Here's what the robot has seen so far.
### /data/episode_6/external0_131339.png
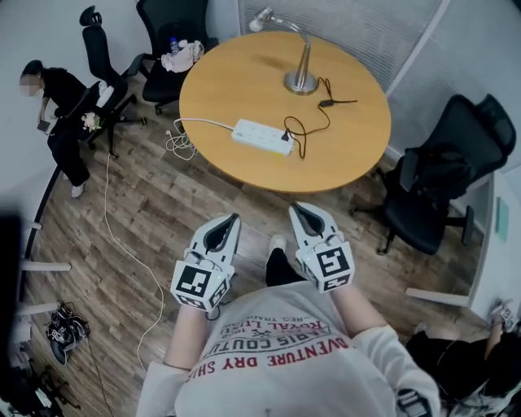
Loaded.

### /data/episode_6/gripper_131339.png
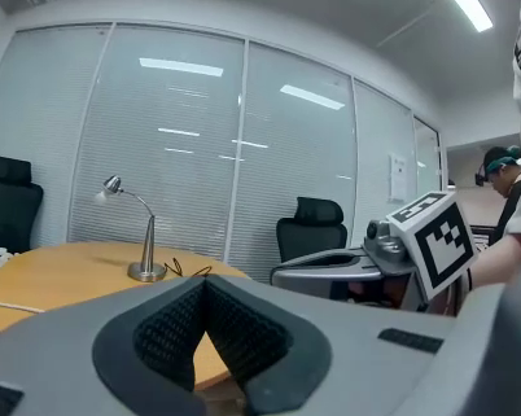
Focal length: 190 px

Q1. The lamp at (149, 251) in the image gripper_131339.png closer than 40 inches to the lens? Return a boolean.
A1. True

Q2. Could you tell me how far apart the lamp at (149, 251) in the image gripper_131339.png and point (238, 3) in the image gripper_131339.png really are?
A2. 85.5 inches

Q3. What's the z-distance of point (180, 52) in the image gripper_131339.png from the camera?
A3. 43.2 inches

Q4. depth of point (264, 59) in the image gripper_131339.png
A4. 53.8 inches

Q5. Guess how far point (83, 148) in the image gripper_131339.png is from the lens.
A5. 35.2 inches

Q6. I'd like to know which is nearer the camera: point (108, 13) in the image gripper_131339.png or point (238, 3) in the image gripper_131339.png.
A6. Point (108, 13) in the image gripper_131339.png

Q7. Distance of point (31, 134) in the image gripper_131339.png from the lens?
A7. 27.7 inches

